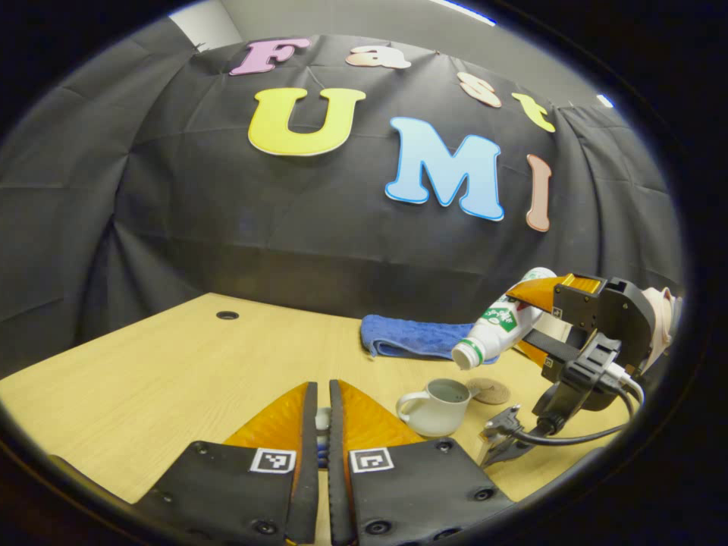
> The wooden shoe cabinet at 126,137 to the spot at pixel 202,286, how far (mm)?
not found
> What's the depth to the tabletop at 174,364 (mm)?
260 mm
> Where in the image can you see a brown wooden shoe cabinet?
brown wooden shoe cabinet not found
